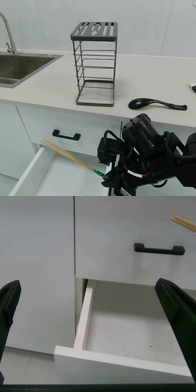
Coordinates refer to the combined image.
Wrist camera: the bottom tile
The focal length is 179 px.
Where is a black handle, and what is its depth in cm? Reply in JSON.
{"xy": [159, 249], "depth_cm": 36.6}
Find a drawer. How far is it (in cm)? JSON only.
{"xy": [82, 321], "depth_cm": 41.4}
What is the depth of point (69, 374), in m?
0.356
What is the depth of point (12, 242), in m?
0.431
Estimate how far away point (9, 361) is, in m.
0.785
